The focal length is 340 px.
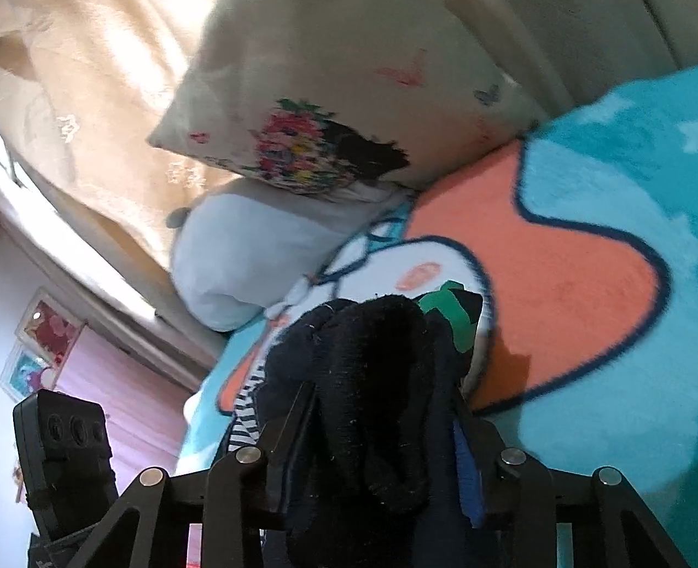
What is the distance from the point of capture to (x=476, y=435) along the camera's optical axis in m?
0.081

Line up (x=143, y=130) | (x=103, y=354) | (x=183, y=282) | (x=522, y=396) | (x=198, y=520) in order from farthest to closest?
(x=103, y=354) → (x=183, y=282) → (x=143, y=130) → (x=522, y=396) → (x=198, y=520)

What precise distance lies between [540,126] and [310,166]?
0.237m

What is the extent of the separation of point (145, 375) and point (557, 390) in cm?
195.5

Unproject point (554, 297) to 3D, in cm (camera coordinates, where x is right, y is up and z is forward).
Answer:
(11.2, -0.6, 15.9)

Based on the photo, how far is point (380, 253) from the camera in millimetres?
342

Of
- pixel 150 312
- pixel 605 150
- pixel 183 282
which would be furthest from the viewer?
pixel 150 312

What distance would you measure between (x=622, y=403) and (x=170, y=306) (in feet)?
2.267

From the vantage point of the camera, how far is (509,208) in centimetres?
22.8

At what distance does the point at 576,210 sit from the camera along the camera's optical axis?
17.6 cm

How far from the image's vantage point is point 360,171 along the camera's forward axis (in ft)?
1.100

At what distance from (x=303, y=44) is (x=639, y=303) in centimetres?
27.9

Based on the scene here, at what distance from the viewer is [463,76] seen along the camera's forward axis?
0.755ft

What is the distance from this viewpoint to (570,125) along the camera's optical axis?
0.219 meters

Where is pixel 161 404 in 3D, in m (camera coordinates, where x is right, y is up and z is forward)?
(-1.061, -0.649, 1.582)

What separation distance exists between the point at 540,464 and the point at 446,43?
27.9 centimetres

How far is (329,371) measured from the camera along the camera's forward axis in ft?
0.342

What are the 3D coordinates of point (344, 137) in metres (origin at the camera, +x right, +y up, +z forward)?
(-0.006, 0.135, 0.292)

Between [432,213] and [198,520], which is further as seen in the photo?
[432,213]

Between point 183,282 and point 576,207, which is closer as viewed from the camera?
point 576,207

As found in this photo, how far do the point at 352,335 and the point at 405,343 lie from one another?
0.020 meters

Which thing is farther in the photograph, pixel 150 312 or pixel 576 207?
pixel 150 312

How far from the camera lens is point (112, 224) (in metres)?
0.554
